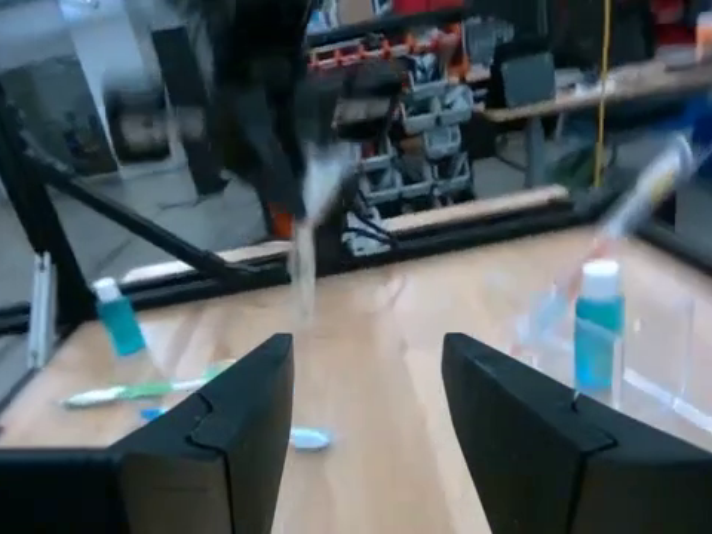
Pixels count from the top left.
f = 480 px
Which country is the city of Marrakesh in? Morocco
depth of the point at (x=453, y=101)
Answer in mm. 2110 mm
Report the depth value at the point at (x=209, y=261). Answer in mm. 629 mm
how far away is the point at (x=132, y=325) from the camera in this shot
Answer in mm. 534 mm
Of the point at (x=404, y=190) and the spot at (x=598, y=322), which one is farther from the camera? The point at (x=404, y=190)
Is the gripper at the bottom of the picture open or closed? The gripper is open, with a wide gap between its two black fingers.
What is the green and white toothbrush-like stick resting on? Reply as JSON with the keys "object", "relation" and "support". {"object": "green and white stick", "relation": "on", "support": "wooden table"}
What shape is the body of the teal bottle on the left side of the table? Roughly cylindrical
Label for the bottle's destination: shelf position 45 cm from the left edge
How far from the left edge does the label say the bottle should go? 45 cm
